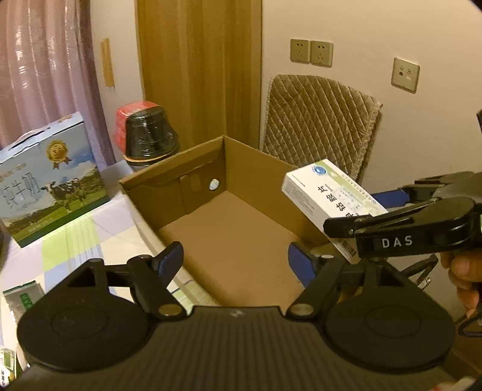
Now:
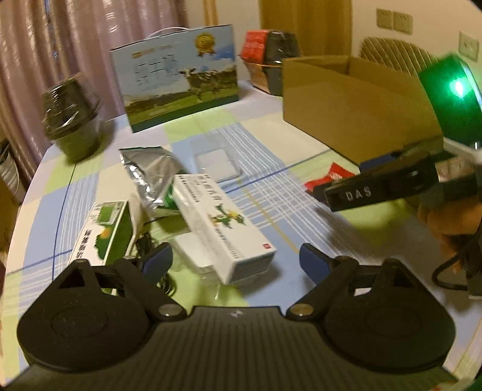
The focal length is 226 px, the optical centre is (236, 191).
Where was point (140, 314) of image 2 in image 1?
on the gripper
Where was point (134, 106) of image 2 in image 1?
[13, 226]
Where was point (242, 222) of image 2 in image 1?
out of view
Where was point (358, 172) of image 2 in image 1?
hidden
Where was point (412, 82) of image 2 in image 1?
hidden
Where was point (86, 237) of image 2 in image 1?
[4, 375]
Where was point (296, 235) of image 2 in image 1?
out of view
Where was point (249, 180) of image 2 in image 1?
hidden
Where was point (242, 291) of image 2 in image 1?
out of view
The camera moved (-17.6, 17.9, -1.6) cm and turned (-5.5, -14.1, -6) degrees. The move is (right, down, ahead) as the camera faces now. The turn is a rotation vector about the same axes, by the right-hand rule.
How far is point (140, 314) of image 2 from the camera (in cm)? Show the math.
Same point in image 1: it moves with the camera, so can't triangulate
Depth by eye ~ 5.5 cm
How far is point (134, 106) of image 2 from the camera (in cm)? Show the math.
Same point in image 1: (13, 226)
Lens distortion: too large to triangulate
Depth by eye ~ 42.4 cm
